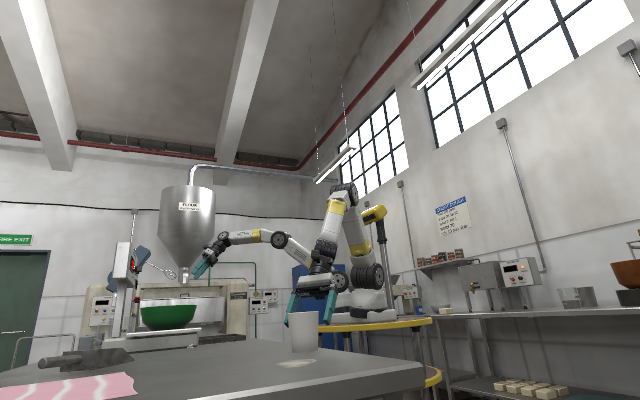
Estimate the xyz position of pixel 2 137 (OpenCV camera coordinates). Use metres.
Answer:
(-6.342, -1.248, 6.468)

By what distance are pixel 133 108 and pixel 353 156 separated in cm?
465.1

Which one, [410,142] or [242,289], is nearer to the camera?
[242,289]

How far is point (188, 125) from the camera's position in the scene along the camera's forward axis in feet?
24.009

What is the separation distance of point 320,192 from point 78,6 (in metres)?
5.371

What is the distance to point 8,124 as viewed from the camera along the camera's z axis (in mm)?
6378

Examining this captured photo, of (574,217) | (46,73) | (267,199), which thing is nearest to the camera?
(574,217)

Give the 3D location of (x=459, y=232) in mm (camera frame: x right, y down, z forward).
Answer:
(1658, 386, 3849)

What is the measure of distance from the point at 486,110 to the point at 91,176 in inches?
295.37

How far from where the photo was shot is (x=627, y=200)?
244.2 centimetres

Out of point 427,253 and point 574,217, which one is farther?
point 427,253

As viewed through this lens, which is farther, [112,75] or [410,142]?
[112,75]

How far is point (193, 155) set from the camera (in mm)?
7291

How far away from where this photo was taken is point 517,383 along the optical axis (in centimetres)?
271.3

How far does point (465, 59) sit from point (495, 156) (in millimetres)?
1494

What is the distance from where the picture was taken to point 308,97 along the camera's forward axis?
23.634 ft

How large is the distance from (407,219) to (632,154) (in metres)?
2.580

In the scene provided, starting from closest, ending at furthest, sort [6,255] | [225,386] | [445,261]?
1. [225,386]
2. [445,261]
3. [6,255]

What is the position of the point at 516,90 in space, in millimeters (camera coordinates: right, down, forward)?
(2116, -1179, 3487)

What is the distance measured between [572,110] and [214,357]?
3398 millimetres

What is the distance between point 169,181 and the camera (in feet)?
24.657

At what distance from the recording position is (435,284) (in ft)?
13.522

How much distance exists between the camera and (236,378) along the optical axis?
0.521 m
